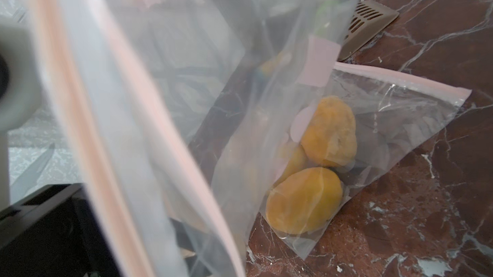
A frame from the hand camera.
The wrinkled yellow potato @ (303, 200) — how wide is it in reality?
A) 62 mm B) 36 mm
A) 62 mm
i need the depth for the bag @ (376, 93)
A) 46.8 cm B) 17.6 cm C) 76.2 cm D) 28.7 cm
D) 28.7 cm
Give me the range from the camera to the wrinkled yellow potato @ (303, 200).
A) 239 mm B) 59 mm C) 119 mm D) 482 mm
A) 239 mm
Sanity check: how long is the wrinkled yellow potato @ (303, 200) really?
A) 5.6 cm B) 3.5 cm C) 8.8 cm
C) 8.8 cm
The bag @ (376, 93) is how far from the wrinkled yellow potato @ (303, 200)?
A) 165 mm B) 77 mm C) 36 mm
A) 165 mm
